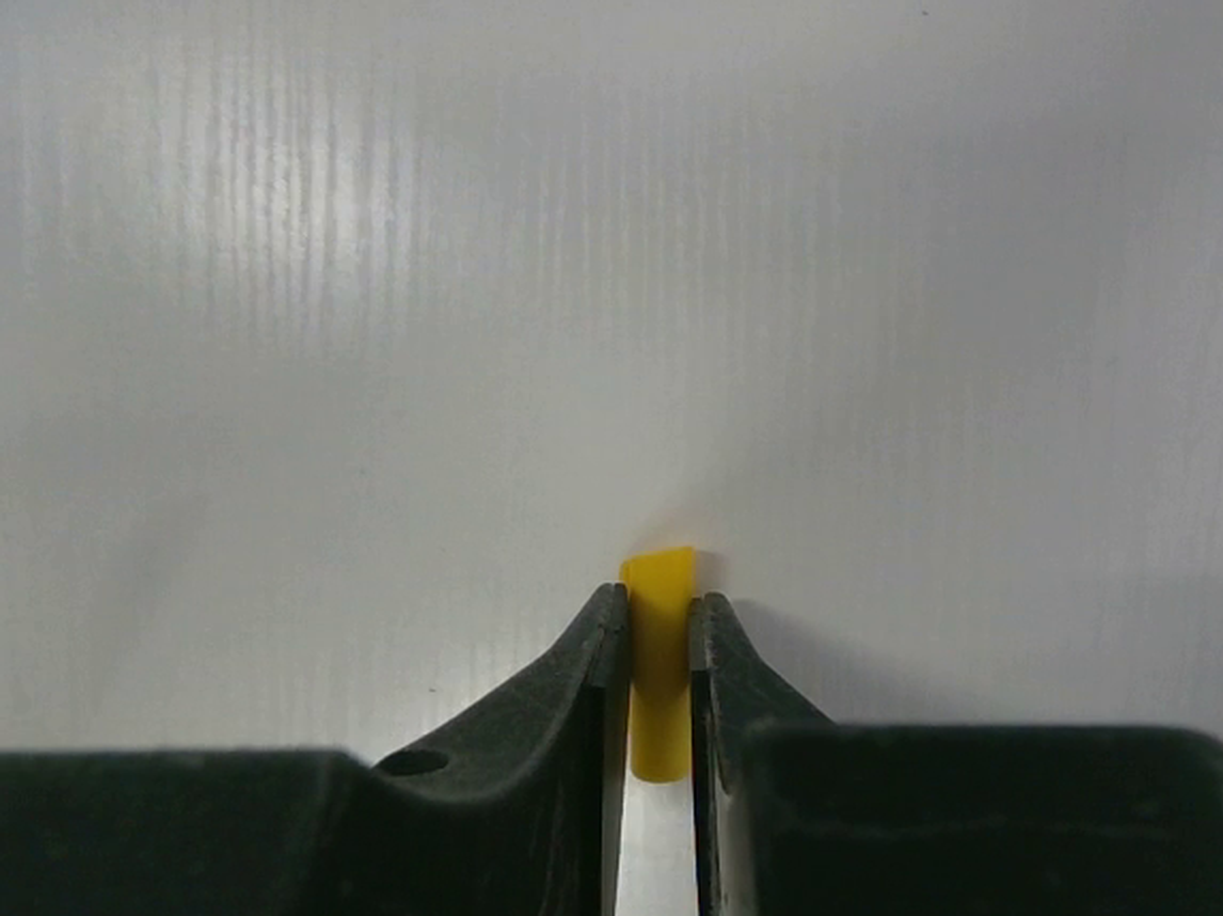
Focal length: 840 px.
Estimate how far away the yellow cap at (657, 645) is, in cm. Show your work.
Actual span ≈ 4.1 cm
Endpoints: (657, 551), (657, 780)
Span in pixels = 780 - 551 = 229 px
Depth = focal length * actual span / span in pixels = 840 * 4.1 / 229 = 15.0 cm
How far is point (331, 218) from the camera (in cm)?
15.0
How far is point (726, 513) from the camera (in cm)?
15.1
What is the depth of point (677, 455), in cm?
15.0
